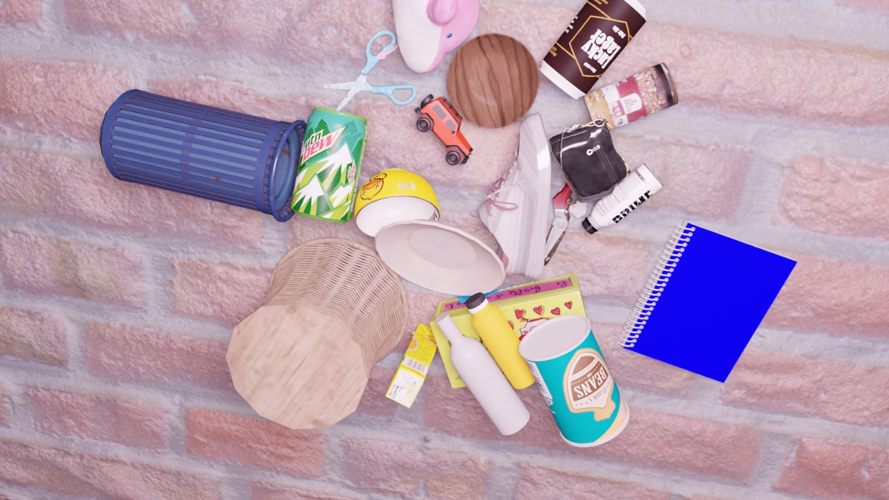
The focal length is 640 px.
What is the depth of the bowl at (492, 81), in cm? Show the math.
Edges: (492, 33), (492, 128)
Physical size ≈ 12.4 cm
Apparent size = 128 − 33 = 95 px
Distance from the camera = focal length × physical size ÷ apparent size = 640 × 12.4 ÷ 95 = 83.5 cm
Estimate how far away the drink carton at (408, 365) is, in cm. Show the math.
Edges: (431, 328), (396, 402)
Physical size ≈ 12.1 cm
Apparent size = √((431 − 396)² + (402 − 328)²) = 82 px
Distance from the camera = focal length × physical size ÷ apparent size = 640 × 12.1 ÷ 82 = 94.4 cm
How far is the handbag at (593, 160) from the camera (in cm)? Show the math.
Edges: (574, 125), (606, 195)
Physical size ≈ 9.8 cm
Apparent size = √((606 − 574)² + (195 − 125)²) = 77 px
Distance from the camera = focal length × physical size ÷ apparent size = 640 × 9.8 ÷ 77 = 81.5 cm
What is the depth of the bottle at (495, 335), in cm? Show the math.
Edges: (471, 295), (528, 386)
Physical size ≈ 14.8 cm
Apparent size = √((528 − 471)² + (386 − 295)²) = 107 px
Distance from the camera = focal length × physical size ÷ apparent size = 640 × 14.8 ÷ 107 = 88.5 cm
